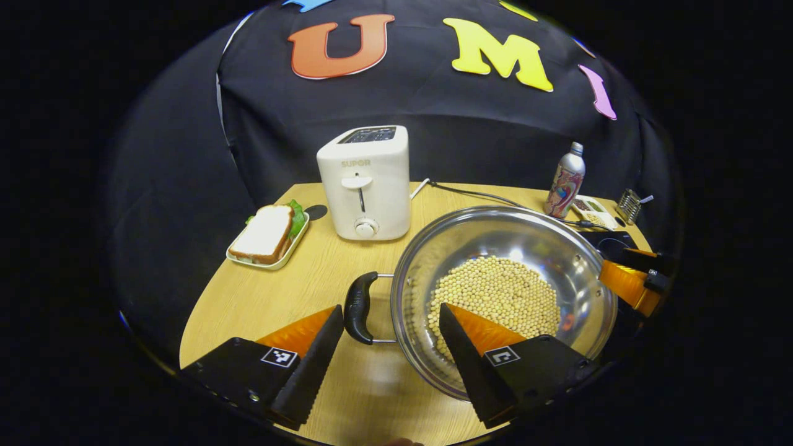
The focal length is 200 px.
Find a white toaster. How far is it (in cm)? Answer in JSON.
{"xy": [362, 160], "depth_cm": 21.3}
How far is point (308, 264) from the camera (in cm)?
26.2
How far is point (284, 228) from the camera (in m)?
0.273
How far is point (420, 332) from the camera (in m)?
0.167
